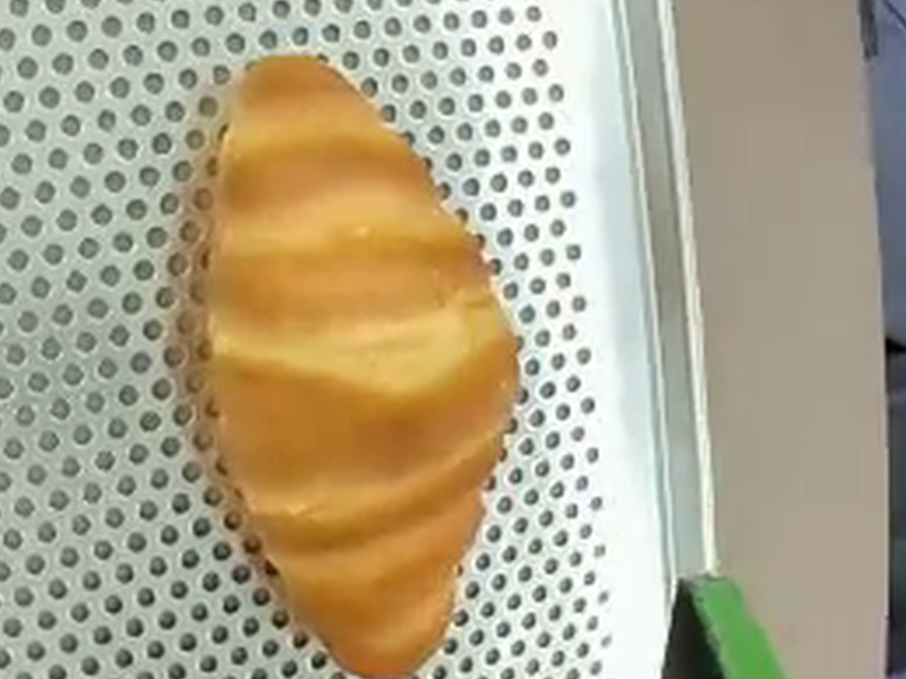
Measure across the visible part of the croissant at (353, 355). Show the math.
Physical size ≈ 13.5 cm
Opposite edges: (353, 82), (353, 673)
Apparent size = 673 − 82 = 591 px
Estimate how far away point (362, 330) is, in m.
0.254
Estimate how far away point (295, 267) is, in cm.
25.8
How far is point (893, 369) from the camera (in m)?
1.051
